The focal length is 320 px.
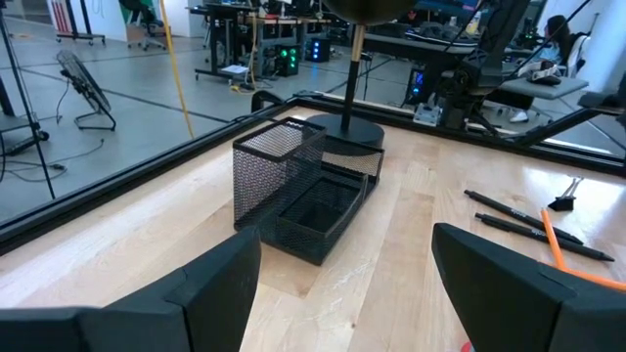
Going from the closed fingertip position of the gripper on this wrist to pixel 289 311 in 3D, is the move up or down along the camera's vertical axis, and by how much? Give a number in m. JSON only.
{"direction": "down", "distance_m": 0.089}

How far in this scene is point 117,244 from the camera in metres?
0.301

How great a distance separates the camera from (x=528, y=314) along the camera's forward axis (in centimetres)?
6.4

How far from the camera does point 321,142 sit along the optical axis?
35.9cm

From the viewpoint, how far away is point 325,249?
299 mm

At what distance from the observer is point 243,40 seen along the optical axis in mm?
4712

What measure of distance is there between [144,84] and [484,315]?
184.43 inches

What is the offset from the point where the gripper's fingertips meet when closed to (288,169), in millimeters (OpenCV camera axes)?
(-36, -28, 188)

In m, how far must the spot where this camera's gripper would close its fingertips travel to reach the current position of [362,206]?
0.303

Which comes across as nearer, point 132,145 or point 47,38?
point 132,145

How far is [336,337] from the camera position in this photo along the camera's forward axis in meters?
0.240

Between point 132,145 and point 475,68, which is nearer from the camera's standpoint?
point 475,68

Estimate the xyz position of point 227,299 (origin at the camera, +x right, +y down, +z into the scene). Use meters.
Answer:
(-0.021, 0.029, 0.077)

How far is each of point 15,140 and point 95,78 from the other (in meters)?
2.115

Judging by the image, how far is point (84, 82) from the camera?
102.05 inches

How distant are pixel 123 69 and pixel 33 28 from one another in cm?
233.7

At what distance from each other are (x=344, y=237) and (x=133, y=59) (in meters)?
5.971

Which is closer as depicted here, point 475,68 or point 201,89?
point 475,68

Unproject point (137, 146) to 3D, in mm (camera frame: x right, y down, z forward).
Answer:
(-1410, -263, 2491)

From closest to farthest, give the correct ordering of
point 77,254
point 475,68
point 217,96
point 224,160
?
point 77,254 → point 224,160 → point 475,68 → point 217,96

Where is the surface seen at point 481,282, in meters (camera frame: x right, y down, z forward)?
(0.042, 0.026, 0.079)

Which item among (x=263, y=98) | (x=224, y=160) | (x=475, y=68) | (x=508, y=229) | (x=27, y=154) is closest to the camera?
(x=508, y=229)

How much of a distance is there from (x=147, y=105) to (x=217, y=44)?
75.37 inches

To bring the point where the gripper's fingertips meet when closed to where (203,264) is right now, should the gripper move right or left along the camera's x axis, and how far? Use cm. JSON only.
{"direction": "left", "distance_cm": 3.7}

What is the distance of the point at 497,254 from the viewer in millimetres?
78

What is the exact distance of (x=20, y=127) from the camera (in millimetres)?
2401

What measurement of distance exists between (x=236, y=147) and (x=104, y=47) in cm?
664.0
